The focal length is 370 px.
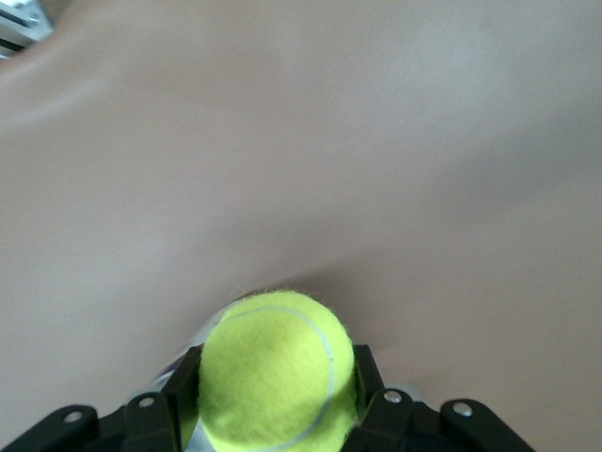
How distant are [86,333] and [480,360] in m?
0.49

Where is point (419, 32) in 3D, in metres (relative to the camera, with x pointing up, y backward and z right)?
(0.197, -0.365, 0.118)

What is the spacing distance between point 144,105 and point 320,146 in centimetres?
20.3

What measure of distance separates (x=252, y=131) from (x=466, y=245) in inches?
10.46

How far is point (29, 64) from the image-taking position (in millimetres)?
409

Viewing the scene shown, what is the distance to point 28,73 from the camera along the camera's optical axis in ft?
1.35

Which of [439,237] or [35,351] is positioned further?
[35,351]

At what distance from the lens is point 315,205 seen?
40.7cm

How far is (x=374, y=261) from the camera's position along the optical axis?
0.41m

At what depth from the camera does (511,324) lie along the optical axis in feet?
1.34

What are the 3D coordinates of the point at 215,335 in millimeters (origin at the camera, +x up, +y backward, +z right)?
(-39, -133, -32)

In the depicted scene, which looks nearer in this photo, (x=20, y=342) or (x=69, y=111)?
(x=69, y=111)

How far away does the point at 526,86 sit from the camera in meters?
0.36

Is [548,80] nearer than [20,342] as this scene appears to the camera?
Yes

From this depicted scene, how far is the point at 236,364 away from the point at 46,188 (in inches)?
17.15

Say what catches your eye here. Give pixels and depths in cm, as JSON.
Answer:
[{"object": "ball", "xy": [277, 371], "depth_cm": 11.9}]

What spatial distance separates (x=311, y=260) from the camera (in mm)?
418

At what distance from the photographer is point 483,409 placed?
105 millimetres
